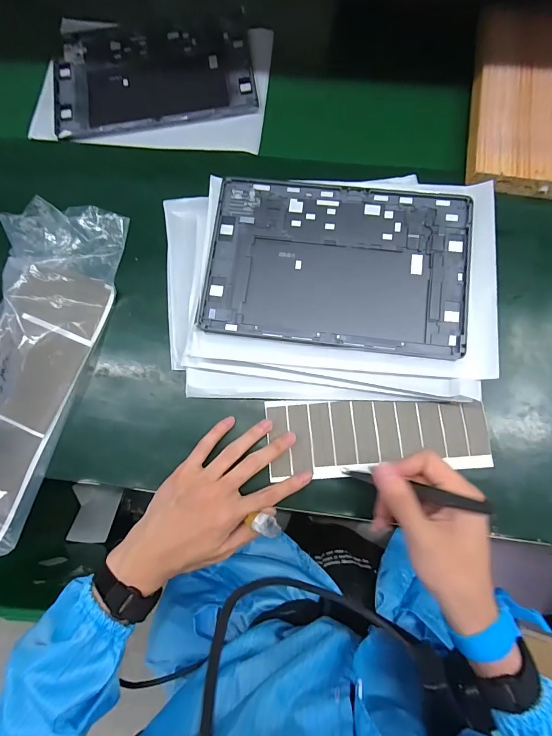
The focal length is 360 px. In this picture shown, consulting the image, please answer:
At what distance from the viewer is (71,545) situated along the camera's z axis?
0.733 metres

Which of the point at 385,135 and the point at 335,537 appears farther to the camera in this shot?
the point at 335,537

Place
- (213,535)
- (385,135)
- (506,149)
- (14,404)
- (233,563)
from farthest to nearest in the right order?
(233,563), (385,135), (506,149), (14,404), (213,535)

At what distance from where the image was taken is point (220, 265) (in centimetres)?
36.9

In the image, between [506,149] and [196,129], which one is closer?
[506,149]

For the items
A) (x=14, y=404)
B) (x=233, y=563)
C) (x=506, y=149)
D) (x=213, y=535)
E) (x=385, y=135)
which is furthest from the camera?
(x=233, y=563)

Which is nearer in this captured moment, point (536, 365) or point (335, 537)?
point (536, 365)

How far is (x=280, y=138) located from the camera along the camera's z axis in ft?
1.464

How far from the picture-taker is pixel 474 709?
0.253m

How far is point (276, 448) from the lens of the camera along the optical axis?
349 millimetres

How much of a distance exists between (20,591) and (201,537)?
0.536 metres

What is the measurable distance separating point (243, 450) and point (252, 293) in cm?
15.6

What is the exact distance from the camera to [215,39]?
0.483 metres

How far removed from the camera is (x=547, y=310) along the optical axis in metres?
0.389

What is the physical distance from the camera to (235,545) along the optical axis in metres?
0.327

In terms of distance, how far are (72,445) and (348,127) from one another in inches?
19.23

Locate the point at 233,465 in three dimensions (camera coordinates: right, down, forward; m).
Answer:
(-0.040, 0.092, 0.342)

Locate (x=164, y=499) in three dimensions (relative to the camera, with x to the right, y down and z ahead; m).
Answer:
(-0.104, 0.123, 0.338)

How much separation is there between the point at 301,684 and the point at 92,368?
345 millimetres

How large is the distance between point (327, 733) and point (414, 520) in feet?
0.476

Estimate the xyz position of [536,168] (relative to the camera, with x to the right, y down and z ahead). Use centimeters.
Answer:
(27.9, -21.3, 38.6)

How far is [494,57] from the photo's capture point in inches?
16.52

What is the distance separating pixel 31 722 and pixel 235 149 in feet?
1.943
